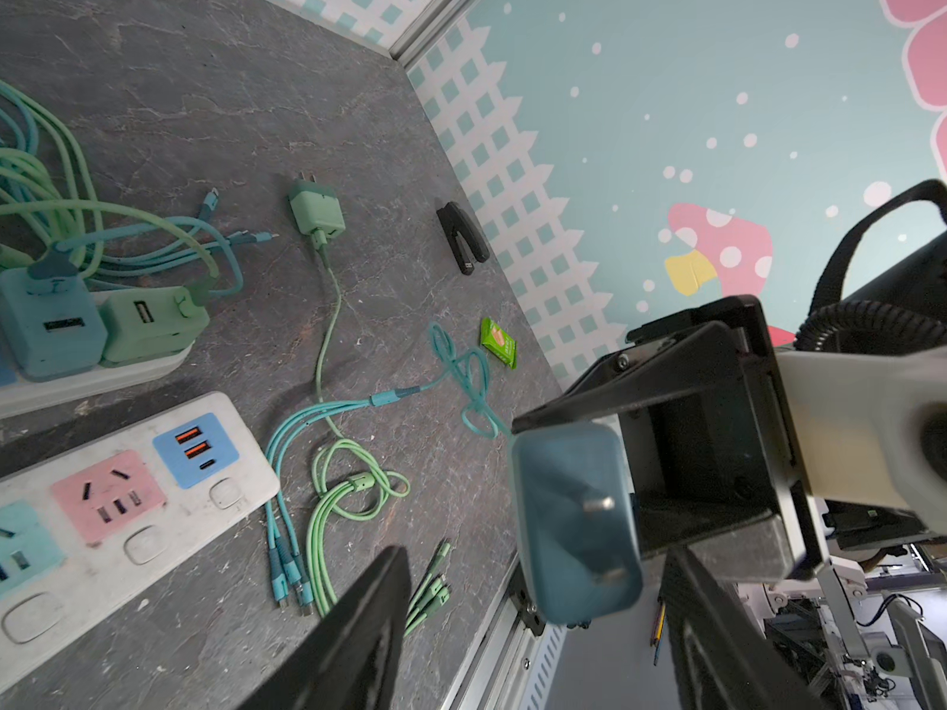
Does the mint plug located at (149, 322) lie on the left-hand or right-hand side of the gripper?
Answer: Left.
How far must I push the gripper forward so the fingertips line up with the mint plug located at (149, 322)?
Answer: 13.2 cm.
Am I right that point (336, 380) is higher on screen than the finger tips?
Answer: Yes.
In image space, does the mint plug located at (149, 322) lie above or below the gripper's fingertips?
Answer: Above.
